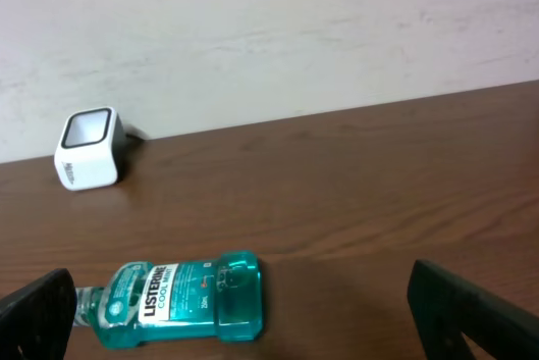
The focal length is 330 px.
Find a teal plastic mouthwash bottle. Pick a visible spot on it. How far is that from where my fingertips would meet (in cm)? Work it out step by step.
Where the fingertips would meet: at (233, 296), depth ~ 9.5 cm
Teal plastic mouthwash bottle: at (189, 299), depth ~ 25.1 cm
Ahead = object depth - fingertip depth = 25.1 - 9.5 = 15.6 cm
Right of the fingertips ~ -3.5 cm
Down from the fingertips ~ 6.0 cm
Total distance = sqrt(ahead**2 + right**2 + down**2) = sqrt(15.6**2 + (-3.5)**2 + 6.0**2) = 17.1 cm
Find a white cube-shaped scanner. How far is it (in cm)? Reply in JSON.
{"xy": [89, 155], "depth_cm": 46.8}
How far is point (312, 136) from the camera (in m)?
0.525
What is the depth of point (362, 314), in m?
0.257
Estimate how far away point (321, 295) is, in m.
0.279
